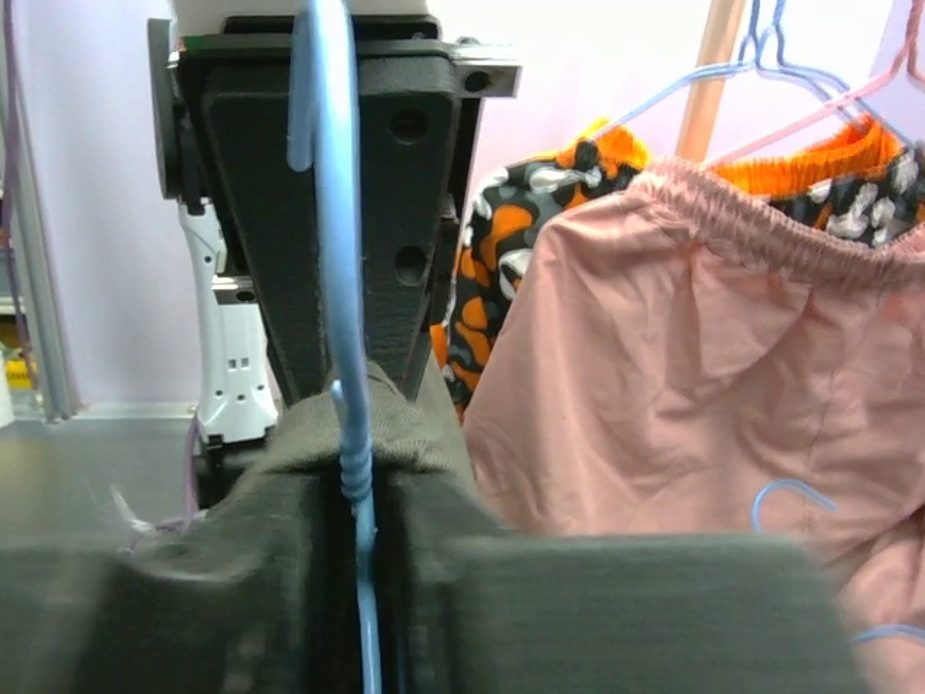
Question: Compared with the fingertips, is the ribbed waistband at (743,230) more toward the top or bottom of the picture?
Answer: top

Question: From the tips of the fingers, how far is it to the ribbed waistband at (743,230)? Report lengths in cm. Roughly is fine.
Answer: 32

